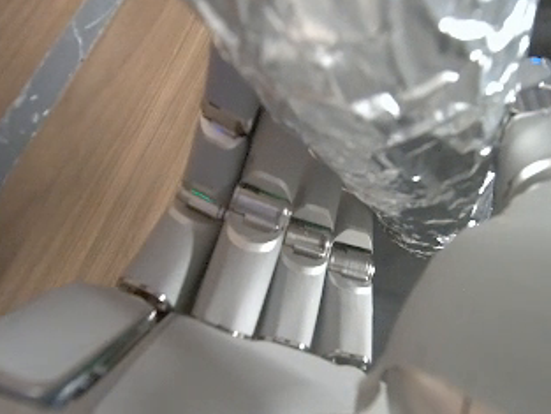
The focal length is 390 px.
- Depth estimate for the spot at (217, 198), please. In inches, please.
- The spot at (217, 198) sits about 4.2 in away.
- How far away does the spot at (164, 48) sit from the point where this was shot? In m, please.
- Its depth is about 0.296 m.
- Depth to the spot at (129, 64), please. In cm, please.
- Close to 25.9 cm.
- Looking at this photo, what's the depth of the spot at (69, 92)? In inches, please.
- The camera is 8.4 in from the spot at (69, 92).
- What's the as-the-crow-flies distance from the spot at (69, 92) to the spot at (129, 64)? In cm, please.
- Straight line: 5.5 cm.
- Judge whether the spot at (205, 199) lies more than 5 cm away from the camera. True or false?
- true
